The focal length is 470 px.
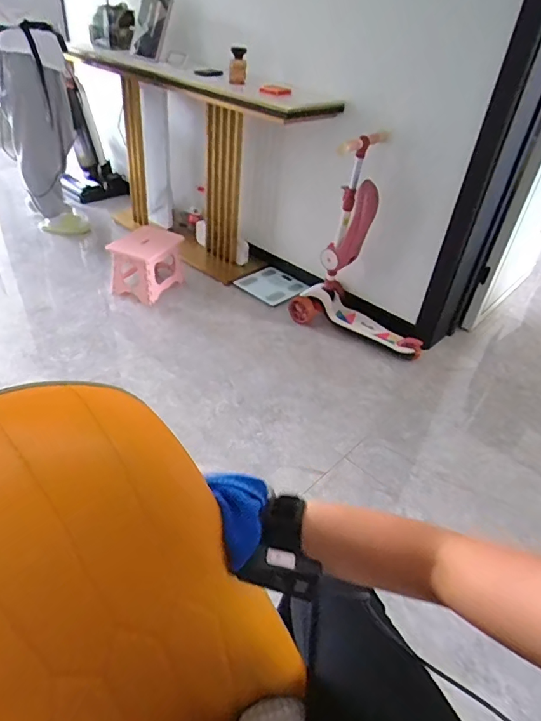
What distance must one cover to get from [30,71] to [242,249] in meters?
1.14

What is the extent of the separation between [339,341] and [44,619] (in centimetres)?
160.3

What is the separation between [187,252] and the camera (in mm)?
2488

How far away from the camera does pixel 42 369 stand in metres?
1.66

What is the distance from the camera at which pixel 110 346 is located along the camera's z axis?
1.70 meters

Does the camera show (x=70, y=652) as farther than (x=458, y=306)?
No

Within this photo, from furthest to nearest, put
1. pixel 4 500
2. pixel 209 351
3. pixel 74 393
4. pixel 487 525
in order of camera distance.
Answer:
pixel 209 351, pixel 487 525, pixel 74 393, pixel 4 500

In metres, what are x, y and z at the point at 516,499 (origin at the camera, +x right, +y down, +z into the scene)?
(0.702, 0.397, 1.344)

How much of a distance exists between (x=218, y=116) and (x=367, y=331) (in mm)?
1116

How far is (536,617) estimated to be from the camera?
0.29 metres

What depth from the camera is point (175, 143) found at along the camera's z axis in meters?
2.31

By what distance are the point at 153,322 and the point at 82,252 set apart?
0.92 meters

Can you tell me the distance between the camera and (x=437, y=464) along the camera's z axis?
143.3 centimetres

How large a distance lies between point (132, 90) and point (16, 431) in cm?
237.3

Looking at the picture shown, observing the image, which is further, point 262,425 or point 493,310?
point 493,310

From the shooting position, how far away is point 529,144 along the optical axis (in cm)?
168.4

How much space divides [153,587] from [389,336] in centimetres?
159.3

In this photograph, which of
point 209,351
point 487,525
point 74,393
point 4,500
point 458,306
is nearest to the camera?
point 4,500

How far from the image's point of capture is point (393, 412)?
156.1 cm

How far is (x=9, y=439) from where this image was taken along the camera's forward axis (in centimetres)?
28.4

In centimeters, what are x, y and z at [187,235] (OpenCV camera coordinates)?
(-45.9, -68.6, 259.1)

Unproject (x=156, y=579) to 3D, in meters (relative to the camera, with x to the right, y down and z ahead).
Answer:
(-0.091, 0.174, 0.376)

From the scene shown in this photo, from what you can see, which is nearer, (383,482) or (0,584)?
(0,584)
